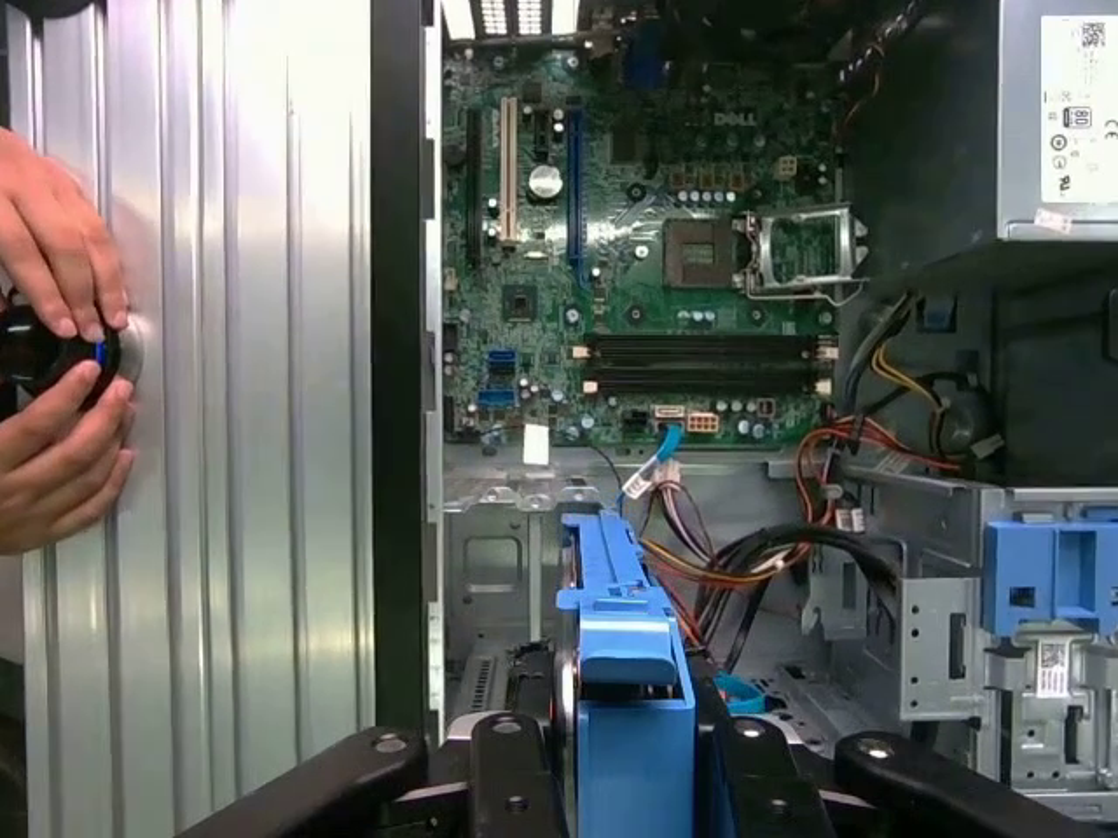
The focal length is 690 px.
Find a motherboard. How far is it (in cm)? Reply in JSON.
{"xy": [607, 178], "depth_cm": 42.2}
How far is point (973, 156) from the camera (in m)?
0.30
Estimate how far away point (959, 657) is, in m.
0.29
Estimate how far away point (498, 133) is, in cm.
41.7
